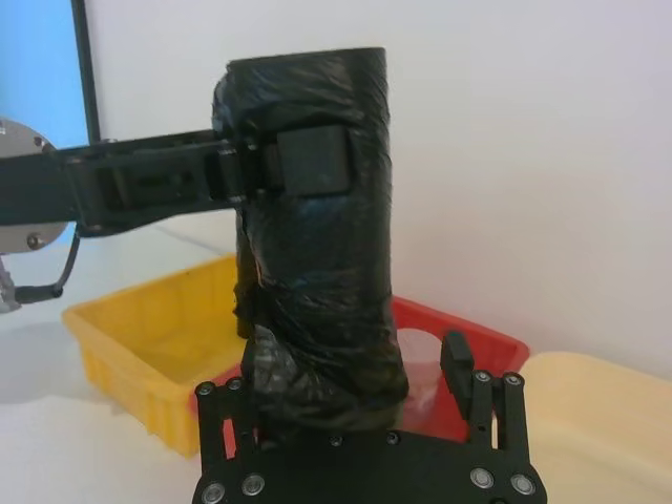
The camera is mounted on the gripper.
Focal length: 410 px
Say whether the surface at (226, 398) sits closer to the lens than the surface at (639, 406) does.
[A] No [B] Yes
[B] Yes
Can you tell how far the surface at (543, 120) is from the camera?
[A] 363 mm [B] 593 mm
[A] 363 mm
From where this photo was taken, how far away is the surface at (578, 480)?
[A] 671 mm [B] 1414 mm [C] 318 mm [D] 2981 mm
[C] 318 mm
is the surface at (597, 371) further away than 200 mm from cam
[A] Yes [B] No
[A] Yes
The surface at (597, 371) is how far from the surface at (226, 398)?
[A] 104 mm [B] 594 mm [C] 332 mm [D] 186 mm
[C] 332 mm
